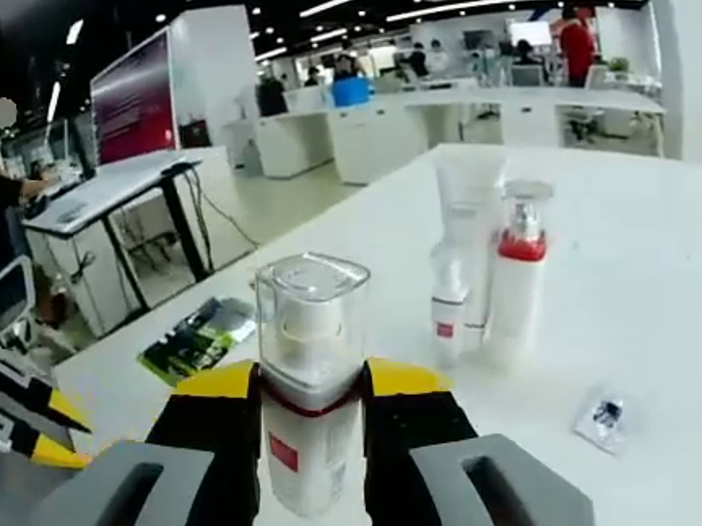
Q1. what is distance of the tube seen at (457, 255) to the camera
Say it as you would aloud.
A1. Twenty-six centimetres

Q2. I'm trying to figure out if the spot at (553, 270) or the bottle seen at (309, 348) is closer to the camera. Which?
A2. The bottle seen at (309, 348)

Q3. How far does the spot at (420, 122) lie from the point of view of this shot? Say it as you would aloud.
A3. Two hundred sixty-nine centimetres

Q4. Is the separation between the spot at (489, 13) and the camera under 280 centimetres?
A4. No

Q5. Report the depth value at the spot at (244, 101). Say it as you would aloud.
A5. Three hundred seventy-three centimetres

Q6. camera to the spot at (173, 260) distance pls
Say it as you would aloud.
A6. Two hundred ten centimetres

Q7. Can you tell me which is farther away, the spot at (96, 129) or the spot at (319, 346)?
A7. The spot at (96, 129)

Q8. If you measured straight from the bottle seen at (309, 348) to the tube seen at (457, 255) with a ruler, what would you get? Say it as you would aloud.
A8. Nineteen centimetres

